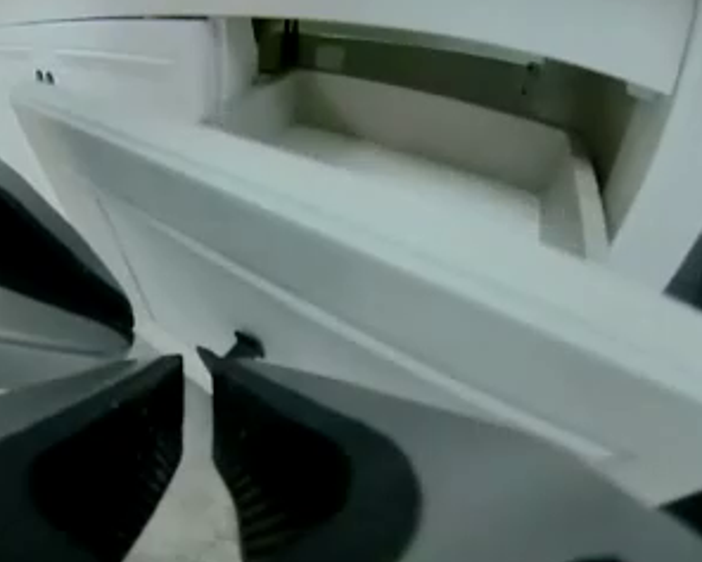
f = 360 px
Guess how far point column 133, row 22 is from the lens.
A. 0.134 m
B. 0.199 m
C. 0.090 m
B. 0.199 m

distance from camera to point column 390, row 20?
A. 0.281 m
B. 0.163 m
B. 0.163 m

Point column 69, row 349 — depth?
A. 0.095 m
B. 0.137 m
A. 0.095 m

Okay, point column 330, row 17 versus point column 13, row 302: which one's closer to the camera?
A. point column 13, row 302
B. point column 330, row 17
A. point column 13, row 302

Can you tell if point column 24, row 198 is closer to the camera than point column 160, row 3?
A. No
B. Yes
B. Yes

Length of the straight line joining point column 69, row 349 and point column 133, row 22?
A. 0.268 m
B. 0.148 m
A. 0.268 m

